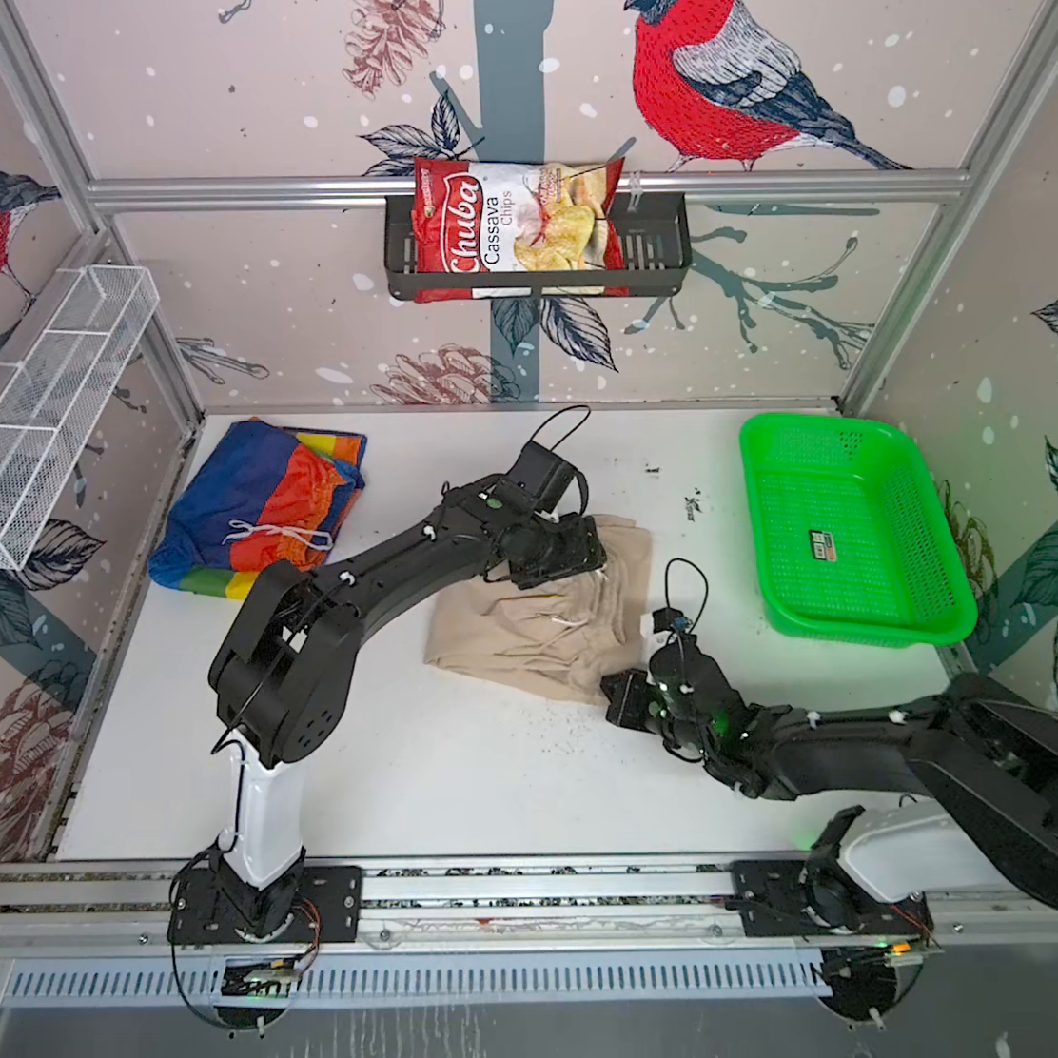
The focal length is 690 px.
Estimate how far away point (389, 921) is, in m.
0.737
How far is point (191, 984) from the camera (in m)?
0.702
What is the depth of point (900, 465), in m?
1.057
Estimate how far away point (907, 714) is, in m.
0.524
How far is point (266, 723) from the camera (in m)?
0.496
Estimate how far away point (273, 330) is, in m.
1.165
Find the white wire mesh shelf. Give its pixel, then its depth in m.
(87, 323), 0.922 m
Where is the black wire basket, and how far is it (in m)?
(658, 261), 0.972 m
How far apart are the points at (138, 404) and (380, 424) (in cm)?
40.1
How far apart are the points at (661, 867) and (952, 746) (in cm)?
42.3
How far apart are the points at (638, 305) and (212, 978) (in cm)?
105.8
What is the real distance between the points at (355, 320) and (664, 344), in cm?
53.3
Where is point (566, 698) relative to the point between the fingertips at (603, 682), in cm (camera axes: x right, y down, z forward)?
-5.1, 1.5, -2.0
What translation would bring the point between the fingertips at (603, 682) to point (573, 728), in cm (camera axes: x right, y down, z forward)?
-4.4, 4.7, -3.3
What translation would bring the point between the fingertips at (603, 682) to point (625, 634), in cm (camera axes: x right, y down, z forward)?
2.6, -6.7, -1.5
